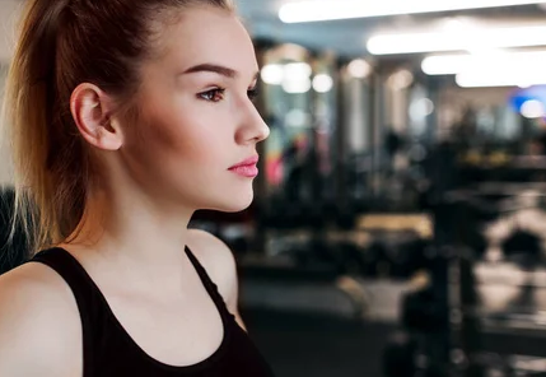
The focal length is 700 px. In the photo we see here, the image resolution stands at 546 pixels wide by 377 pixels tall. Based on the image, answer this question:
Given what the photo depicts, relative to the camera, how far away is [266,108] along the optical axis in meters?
5.54

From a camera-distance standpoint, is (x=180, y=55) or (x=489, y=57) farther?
(x=489, y=57)

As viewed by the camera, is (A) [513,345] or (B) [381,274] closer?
(A) [513,345]

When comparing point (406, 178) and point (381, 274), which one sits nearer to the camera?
point (381, 274)

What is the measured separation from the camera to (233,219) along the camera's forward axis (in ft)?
12.7

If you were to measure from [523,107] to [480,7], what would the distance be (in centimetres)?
810

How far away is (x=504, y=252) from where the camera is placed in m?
3.24

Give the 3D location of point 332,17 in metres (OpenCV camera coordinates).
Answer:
(0.43, -1.25, 5.08)

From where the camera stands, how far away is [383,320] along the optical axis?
4686 millimetres

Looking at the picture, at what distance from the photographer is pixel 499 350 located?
8.83ft

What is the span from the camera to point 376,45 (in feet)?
23.8

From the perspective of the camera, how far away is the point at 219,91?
0.67 metres

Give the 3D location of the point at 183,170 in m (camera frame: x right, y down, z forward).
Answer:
(-0.08, -0.02, 0.66)

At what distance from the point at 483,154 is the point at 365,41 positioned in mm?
2361

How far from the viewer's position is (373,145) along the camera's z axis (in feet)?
29.3

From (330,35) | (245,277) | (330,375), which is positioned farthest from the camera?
(330,35)

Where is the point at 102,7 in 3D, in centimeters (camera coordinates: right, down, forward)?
(-17, -18, 68)

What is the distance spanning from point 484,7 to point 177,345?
4663 millimetres

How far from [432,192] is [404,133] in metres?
7.50

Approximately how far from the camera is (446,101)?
42.8ft

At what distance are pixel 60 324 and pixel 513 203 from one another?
530cm

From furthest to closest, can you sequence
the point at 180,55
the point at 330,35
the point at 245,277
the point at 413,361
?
the point at 330,35 → the point at 245,277 → the point at 413,361 → the point at 180,55

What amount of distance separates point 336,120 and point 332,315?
11.5 ft
